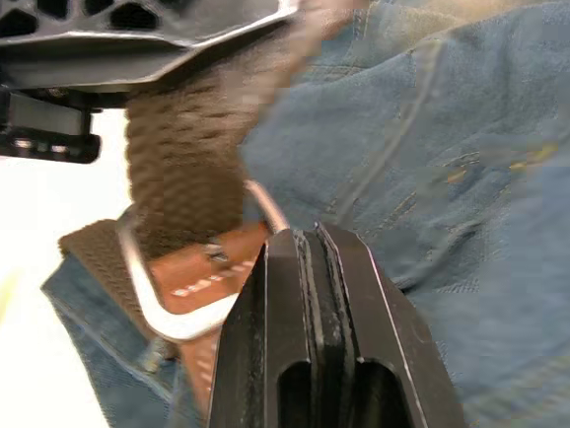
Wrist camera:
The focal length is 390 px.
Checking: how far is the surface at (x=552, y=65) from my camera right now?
0.225 m
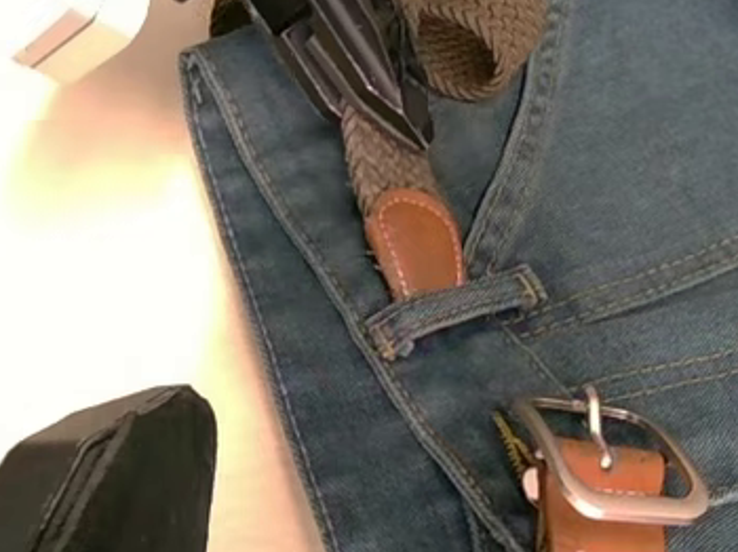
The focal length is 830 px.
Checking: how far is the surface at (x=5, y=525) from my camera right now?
0.063 m
